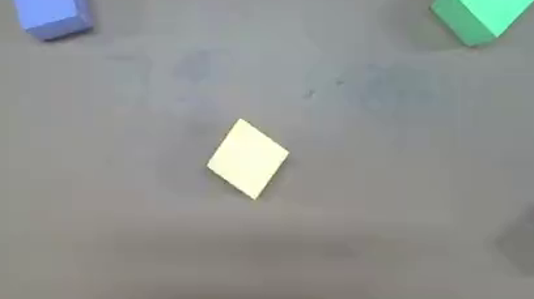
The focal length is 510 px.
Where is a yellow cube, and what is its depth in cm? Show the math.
Position in the image: (248, 157)
Edges: (230, 183), (264, 134)
Size in pixels = sqrt((264 - 230)**2 + (183 - 134)**2) = 60 px
True size ~ 6.1 cm
Depth = focal length * true size / size in pixels = 510 * 6.1 / 60 = 51.9 cm
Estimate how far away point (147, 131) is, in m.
0.576
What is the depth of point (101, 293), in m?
0.609
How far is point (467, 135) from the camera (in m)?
0.557
